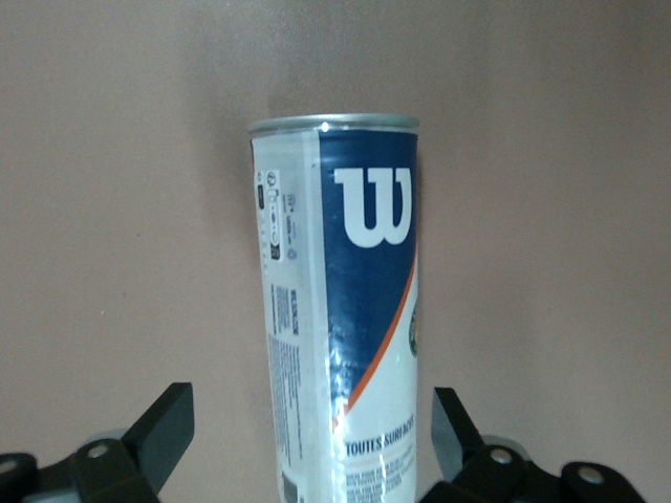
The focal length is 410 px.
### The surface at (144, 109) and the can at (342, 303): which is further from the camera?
The surface at (144, 109)

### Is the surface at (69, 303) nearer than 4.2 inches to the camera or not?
No

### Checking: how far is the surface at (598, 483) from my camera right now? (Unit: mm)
About 93 millimeters

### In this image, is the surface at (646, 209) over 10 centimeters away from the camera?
Yes

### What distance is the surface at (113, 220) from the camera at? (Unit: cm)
About 23.1 centimeters

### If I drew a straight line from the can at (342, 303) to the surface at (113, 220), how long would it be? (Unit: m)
About 0.152 meters

